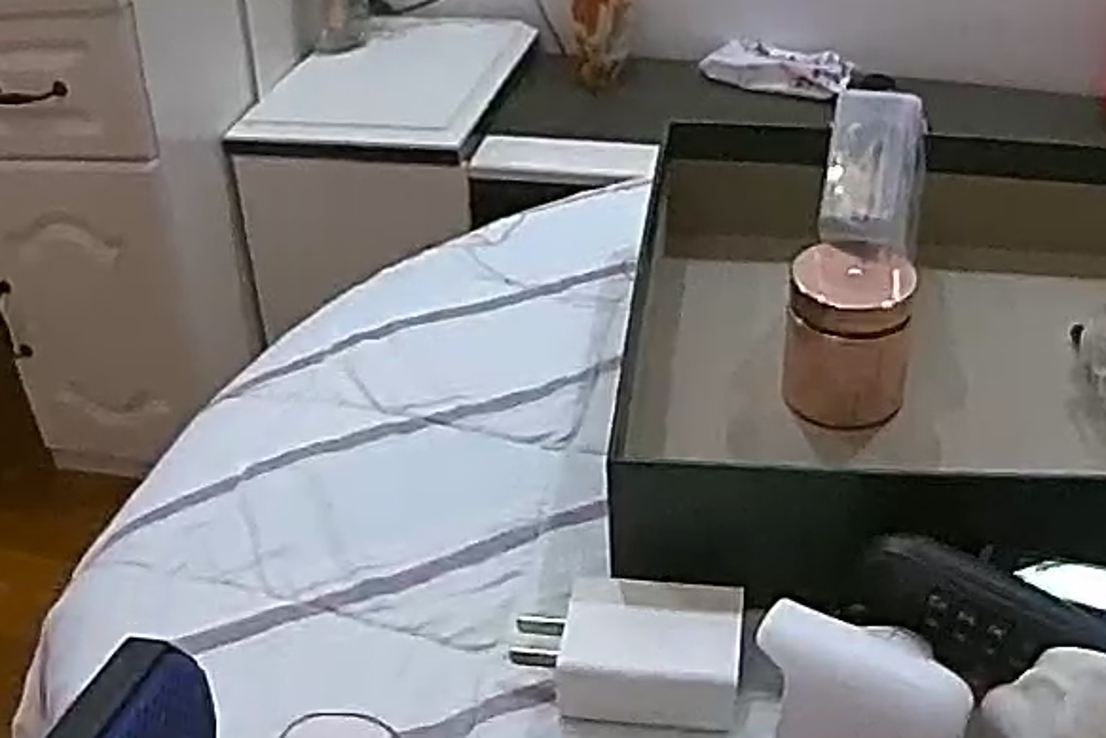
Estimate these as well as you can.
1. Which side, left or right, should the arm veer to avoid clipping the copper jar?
left
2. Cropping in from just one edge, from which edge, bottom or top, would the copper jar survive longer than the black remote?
bottom
